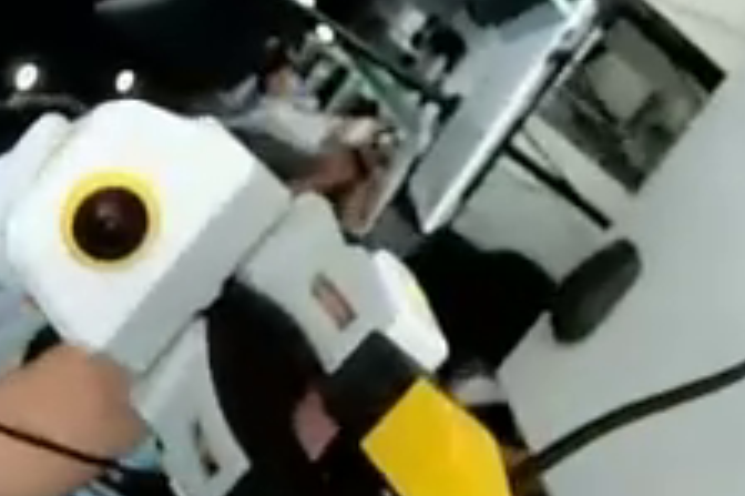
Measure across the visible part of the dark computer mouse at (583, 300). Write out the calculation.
Physical span: about 9.4 cm
Endpoints: (552, 332), (634, 250)
Span in the image = sqrt((634 - 552)^2 + (332 - 250)^2) = 116 px
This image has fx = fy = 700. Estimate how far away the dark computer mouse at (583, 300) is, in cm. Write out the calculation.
Distance from the camera = focal length * physical span / span in the image = 700 * 9.4 / 116 = 56.7 cm
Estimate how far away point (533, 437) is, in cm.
53.3
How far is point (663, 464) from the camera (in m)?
0.382
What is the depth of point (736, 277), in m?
0.423
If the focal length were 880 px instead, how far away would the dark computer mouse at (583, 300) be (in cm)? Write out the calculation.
Distance from the camera = focal length * physical span / span in the image = 880 * 9.4 / 116 = 71.3 cm
